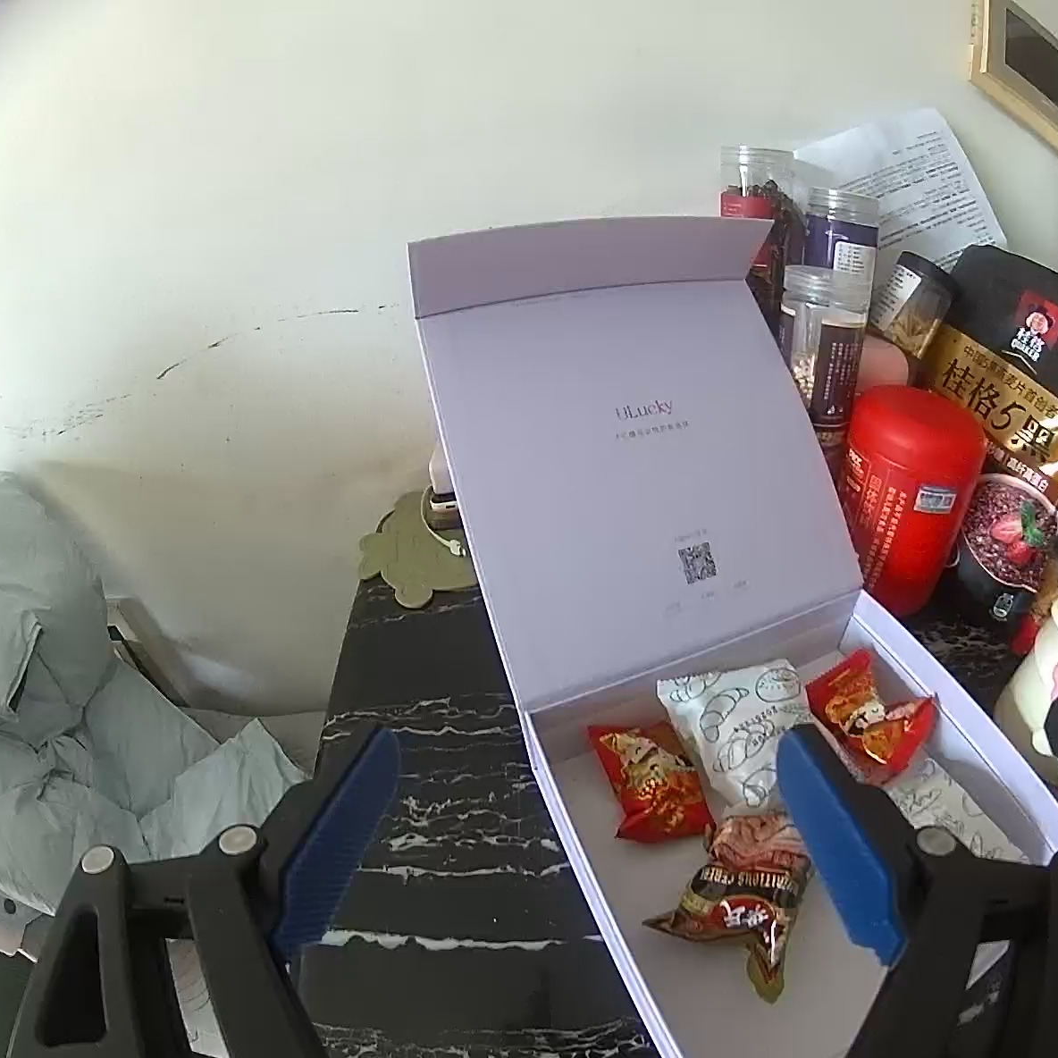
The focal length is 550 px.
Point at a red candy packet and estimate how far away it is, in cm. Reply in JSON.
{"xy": [649, 768], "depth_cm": 26.3}
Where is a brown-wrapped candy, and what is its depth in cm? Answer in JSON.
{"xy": [748, 889], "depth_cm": 19.2}
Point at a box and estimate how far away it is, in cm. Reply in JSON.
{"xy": [653, 518], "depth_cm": 29.0}
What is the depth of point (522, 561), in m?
0.27
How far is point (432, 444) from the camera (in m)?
0.49
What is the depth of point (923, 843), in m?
0.07
